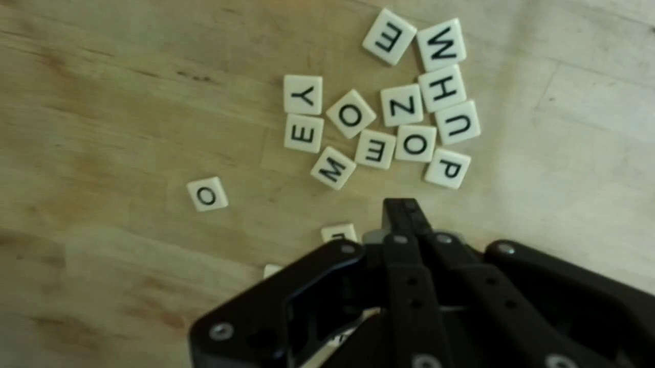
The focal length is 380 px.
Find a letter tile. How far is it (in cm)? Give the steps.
Pixel: (399, 106)
Edges: (382, 108), (421, 102)
Size in the image = √((421 - 382)² + (108 - 102)²) = 39 px
Actual size ≈ 1.9 cm
Distance = focal length × actual size / size in the image = 380 × 1.9 / 39 = 18.5 cm
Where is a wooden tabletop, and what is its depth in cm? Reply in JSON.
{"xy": [112, 133], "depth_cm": 20.9}
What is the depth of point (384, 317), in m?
0.090
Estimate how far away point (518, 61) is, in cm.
17.3
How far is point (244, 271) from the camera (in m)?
0.239
